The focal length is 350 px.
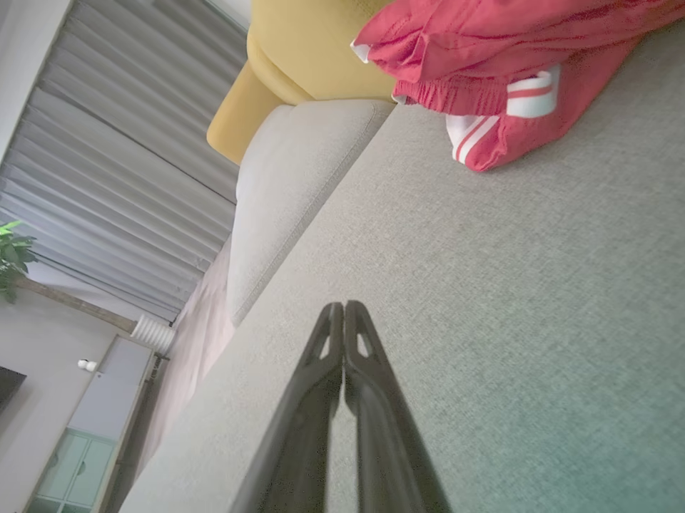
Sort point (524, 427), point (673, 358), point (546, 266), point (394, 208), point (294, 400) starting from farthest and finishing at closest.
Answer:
point (394, 208) > point (546, 266) > point (524, 427) > point (673, 358) > point (294, 400)

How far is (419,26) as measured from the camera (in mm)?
198

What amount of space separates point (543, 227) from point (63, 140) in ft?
13.692

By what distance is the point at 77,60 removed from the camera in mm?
3072

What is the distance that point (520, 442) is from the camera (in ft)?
0.427

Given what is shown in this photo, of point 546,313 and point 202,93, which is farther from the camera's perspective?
point 202,93

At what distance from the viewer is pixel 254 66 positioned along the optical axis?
1.816 metres

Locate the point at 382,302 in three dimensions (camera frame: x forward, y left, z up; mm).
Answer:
(228, -26, -30)

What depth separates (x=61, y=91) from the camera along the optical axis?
10.214ft

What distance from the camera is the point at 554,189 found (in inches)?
6.85

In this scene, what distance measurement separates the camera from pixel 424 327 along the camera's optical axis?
0.191 m

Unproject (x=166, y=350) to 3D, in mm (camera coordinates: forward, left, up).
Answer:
(3337, 1712, -914)

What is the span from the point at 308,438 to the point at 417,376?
0.127 metres

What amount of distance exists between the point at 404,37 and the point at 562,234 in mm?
145

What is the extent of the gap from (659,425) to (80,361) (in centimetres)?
370.2

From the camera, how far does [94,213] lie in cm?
350.3

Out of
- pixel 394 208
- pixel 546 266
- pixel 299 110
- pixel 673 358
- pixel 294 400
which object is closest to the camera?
pixel 294 400

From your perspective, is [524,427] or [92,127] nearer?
[524,427]

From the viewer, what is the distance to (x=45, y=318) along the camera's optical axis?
2.984 meters

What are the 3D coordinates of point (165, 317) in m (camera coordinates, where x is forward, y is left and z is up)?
(4.078, 2.083, -0.721)

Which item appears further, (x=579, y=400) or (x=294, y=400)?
(x=579, y=400)

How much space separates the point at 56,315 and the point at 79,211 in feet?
3.440

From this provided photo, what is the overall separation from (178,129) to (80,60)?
0.920 meters
